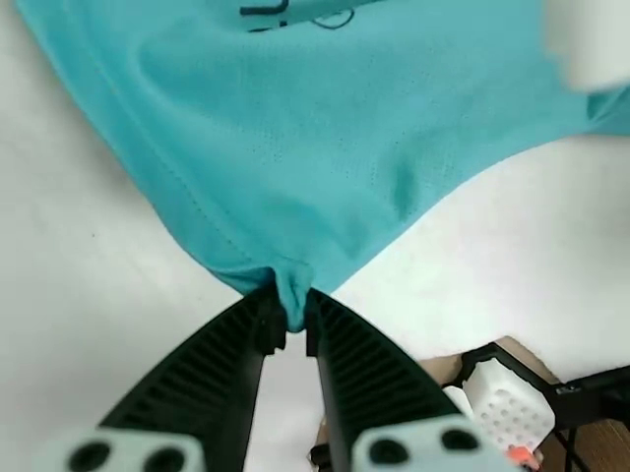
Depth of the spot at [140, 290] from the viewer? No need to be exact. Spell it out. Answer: eighteen centimetres
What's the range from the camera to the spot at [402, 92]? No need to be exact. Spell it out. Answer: fourteen centimetres
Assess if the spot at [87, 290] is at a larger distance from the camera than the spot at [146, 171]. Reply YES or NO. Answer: YES
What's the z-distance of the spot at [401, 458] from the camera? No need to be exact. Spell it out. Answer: seven centimetres
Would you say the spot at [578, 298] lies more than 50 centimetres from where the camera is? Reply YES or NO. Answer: NO
